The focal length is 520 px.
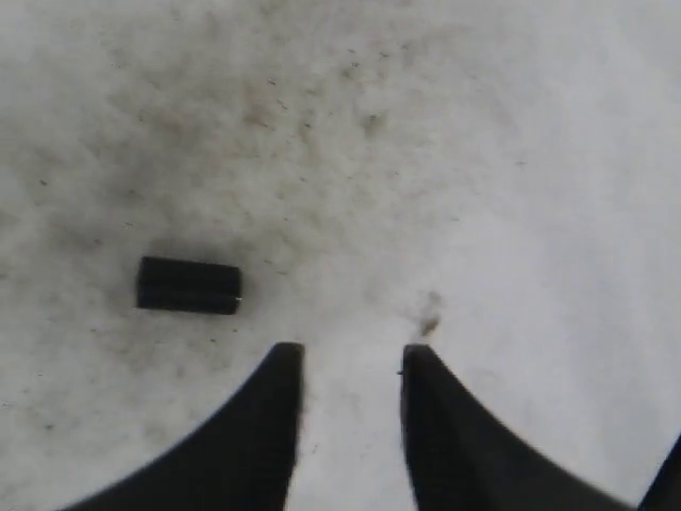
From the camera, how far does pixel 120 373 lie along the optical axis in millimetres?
185

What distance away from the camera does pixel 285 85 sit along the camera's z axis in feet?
0.703

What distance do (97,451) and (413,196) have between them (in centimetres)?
15.7

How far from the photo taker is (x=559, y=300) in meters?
0.266

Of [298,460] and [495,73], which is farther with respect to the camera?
[495,73]

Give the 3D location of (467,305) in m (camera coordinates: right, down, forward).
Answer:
(0.059, 0.034, 0.244)

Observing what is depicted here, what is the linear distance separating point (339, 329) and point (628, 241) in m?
0.174

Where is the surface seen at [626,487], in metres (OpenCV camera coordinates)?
(0.151, 0.135, 0.281)

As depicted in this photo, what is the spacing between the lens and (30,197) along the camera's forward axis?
0.176 meters

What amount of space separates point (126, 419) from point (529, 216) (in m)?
0.199

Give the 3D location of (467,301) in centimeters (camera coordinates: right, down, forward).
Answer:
(5.9, 3.2, 24.4)

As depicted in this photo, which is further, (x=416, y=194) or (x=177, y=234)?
(x=416, y=194)

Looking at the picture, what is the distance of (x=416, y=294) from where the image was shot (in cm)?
23.4

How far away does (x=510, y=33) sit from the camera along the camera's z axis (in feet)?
0.862

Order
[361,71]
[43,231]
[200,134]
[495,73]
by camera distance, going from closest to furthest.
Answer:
[43,231] → [200,134] → [361,71] → [495,73]

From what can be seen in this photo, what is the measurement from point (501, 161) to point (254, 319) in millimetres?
141

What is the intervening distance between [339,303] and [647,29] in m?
0.242

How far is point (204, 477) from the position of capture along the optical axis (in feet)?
0.218

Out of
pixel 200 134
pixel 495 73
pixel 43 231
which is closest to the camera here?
pixel 43 231

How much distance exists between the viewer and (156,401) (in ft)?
0.622

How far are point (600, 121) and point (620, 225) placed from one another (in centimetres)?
5.6

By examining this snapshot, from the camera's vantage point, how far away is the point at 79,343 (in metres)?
0.180

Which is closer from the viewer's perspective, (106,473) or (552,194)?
(106,473)
